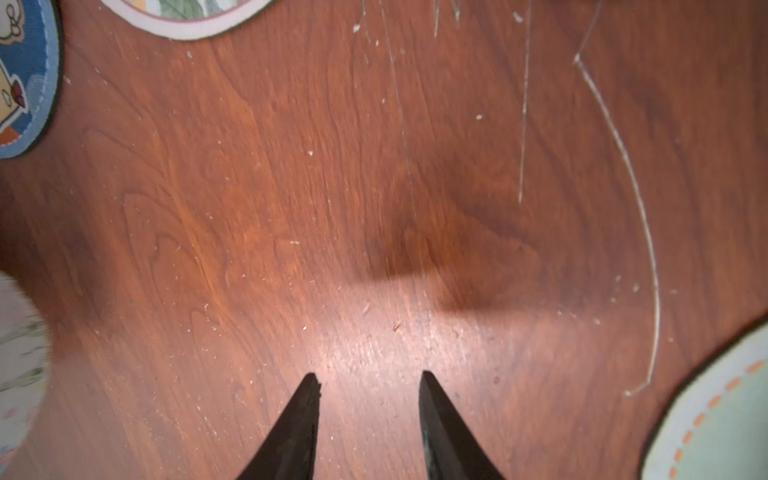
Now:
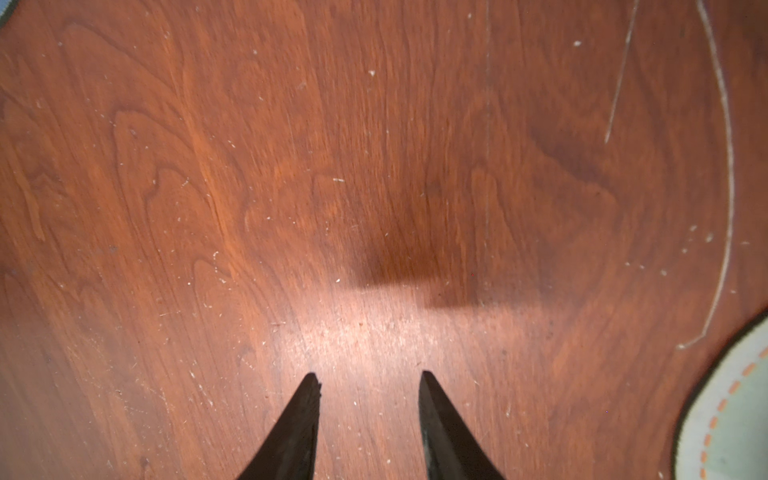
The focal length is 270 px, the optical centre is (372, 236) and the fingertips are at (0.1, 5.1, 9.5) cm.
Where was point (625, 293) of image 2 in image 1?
[562, 340]
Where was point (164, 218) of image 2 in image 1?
[165, 276]
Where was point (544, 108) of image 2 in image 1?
[458, 174]
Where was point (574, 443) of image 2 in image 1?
out of view
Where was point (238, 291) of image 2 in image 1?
[226, 337]
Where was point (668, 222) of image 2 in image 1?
[592, 273]
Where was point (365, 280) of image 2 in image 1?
[327, 328]
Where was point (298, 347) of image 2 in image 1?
[279, 385]
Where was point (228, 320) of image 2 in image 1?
[221, 361]
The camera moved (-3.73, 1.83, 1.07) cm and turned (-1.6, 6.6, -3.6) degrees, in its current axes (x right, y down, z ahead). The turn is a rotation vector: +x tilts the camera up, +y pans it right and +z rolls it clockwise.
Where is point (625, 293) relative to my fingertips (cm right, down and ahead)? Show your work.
Match in image 1: (562, 340)
Lens distortion: small
Corrected for the turn = (562, 340) rotated by (1.6, -6.6, 3.6) degrees = (511, 335)
Disparity in x = 511 − 625 = -114 px
Pixels from centre = 511 − 372 = 139 px
Depth = (focal length × move right − pixels from centre × move ahead) / disparity = (270 × (-3.73) − 139 × 1.07) / (-114) = (-1007.1 − 148.73) / (-114) = -1155.83 / (-114) = 10.1 cm
Right of the camera ≈ 9.5 cm
Down from the camera ≈ 2.0 cm
From the fingertips = (right, down, depth) − fingertips = (9.5, 2.0, 10.1) − (0.1, 5.1, 9.5) = (9.4, -3.1, 0.6) cm
Between the fingers? no
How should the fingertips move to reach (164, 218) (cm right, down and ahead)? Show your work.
Match in image 1: (165, 276)
Lens distortion: small
Corrected for the turn = (165, 276) rotated by (1.6, -6.6, 3.6) degrees = (109, 257)
Disparity in x = 109 − 164 = -55 px
Pixels from centre = 109 − 372 = -263 px
Depth = (focal length × move right − pixels from centre × move ahead) / disparity = (270 × (-3.73) − (-263) × 1.07) / (-55) = (-1007.1 − (-281.41)) / (-55) = -725.69 / (-55) = 13.2 cm
Right of the camera = (x − centre x) × depth / focal length = (164 − 372) × 13.2 / 270 = -10.2 cm
Down from the camera = (y − centre y) × depth / focal length = (218 − 236) × 13.2 / 270 = -0.9 cm
From the fingertips = (right, down, depth) − fingertips = (-10.2, -0.9, 13.2) − (0.1, 5.1, 9.5) = (-10.3, -6.0, 3.7) cm
Between the fingers? no
